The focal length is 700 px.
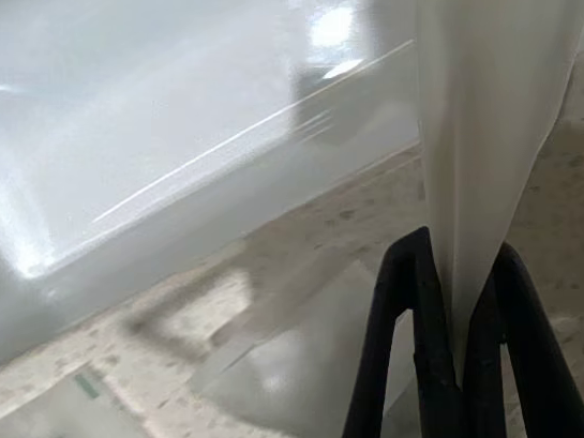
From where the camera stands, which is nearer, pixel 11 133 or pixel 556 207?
pixel 556 207

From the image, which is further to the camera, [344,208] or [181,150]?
[181,150]

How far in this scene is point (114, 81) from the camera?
0.342 metres

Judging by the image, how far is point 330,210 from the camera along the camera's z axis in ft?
0.689

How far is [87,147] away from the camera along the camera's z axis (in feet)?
1.150

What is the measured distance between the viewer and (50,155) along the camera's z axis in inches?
13.90

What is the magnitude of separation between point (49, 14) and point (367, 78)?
143 mm

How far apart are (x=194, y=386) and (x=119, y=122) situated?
0.519 ft

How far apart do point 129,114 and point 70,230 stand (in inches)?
2.57

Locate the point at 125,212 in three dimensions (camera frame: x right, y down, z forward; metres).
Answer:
(-0.078, -0.002, 0.356)

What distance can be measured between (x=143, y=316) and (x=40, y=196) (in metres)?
0.155

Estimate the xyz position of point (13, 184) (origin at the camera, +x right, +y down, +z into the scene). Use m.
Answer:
(-0.130, -0.015, 0.357)

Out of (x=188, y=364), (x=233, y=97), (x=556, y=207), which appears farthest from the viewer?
(x=233, y=97)

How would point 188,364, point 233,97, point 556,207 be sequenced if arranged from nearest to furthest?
1. point 556,207
2. point 188,364
3. point 233,97

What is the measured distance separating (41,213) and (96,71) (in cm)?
7.4

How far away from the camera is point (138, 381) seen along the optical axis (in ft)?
0.768

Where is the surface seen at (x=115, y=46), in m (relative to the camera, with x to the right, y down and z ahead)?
(-0.077, -0.077, 0.338)

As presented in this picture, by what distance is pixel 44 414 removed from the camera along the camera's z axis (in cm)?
23.4

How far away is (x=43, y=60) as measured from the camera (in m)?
0.344

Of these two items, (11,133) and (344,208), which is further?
(11,133)

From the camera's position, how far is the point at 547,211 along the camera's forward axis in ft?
0.664

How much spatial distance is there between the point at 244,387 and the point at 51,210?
0.624 feet

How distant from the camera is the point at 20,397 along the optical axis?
23.6 cm
